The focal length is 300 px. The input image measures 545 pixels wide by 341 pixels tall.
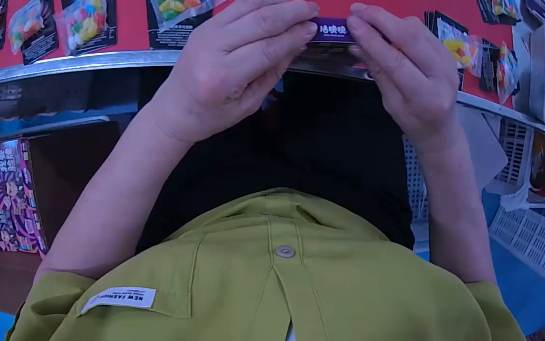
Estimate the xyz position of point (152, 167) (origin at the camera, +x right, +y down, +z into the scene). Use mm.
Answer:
(-93, -3, 220)

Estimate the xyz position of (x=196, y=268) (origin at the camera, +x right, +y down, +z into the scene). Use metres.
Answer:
(-0.046, 0.060, 0.171)

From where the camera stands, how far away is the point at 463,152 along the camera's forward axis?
22.9 cm

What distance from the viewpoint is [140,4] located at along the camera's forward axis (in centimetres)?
25.3

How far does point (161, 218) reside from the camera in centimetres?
29.8

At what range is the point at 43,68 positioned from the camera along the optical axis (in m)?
0.245

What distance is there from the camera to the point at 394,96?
0.668ft

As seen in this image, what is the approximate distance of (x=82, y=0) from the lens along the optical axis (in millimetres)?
236

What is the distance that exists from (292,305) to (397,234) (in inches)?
10.21

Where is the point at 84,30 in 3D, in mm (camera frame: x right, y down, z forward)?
(-194, -153, 243)

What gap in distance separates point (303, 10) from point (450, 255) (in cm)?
26.0

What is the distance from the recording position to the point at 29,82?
0.546 metres

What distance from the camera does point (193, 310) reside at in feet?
0.496

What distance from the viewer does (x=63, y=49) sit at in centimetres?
25.1
